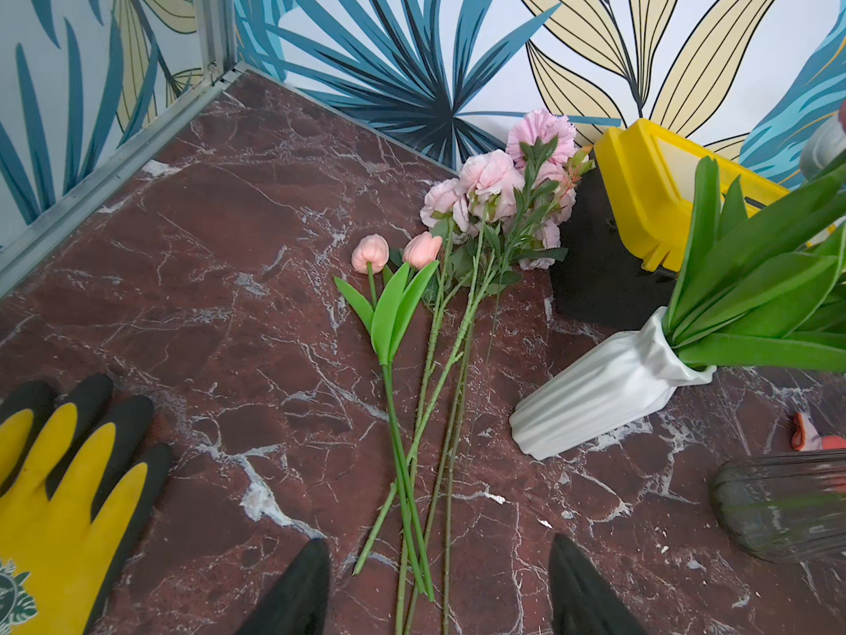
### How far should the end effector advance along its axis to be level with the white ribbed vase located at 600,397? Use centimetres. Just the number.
17.4

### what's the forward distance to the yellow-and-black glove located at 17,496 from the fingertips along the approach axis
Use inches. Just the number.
3.7

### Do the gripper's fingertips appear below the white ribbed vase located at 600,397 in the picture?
yes

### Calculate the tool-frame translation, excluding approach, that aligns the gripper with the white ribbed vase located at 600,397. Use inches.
4.9 right, then 3.2 down

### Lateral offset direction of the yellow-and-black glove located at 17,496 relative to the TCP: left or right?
left

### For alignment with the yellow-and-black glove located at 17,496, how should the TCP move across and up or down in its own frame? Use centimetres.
24.6 left, then 9.0 down

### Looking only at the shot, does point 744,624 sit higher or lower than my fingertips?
lower

